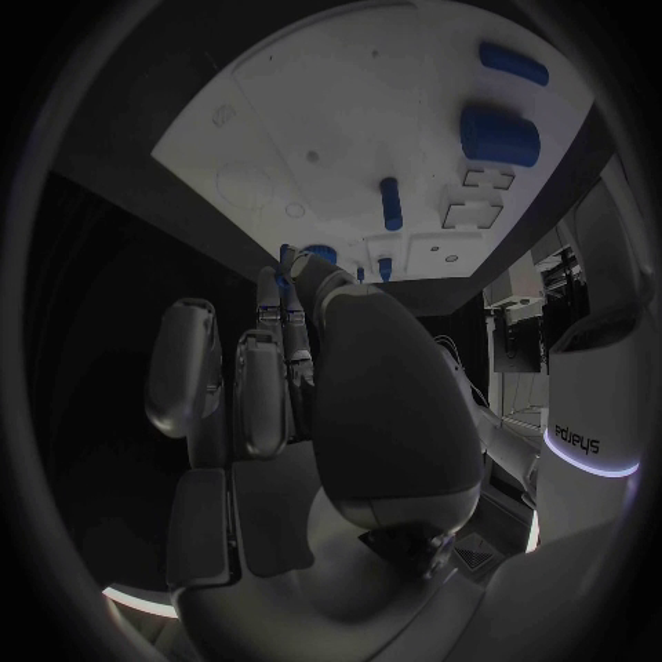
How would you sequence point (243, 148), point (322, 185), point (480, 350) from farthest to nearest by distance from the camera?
point (480, 350) → point (322, 185) → point (243, 148)

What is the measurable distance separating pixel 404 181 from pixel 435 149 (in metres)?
0.038

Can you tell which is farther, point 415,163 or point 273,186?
point 273,186

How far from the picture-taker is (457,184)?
0.446 feet

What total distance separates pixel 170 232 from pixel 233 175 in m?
0.160

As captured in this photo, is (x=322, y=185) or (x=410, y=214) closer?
(x=322, y=185)

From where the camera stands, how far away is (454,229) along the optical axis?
0.211m

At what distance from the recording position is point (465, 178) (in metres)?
0.122

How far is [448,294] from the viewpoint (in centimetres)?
47.7

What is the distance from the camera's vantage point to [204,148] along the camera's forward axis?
111mm

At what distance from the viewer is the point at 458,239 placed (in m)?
0.218

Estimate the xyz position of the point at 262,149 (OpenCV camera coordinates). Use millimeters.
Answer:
(-55, -125, 125)

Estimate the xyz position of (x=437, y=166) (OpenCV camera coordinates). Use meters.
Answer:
(0.105, -0.124, 0.130)

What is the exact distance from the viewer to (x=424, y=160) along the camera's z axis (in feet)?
0.423

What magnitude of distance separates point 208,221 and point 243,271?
15.0cm

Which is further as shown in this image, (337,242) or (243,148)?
(337,242)

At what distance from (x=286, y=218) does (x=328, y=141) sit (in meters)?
0.114

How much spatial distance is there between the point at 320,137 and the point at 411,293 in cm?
44.0

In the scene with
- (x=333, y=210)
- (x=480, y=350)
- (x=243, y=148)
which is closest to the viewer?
(x=243, y=148)

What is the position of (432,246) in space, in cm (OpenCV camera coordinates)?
(16.0, -10.2, 24.4)

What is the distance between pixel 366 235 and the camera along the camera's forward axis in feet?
0.810

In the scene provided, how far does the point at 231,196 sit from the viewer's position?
0.560ft

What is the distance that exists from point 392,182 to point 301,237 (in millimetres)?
148
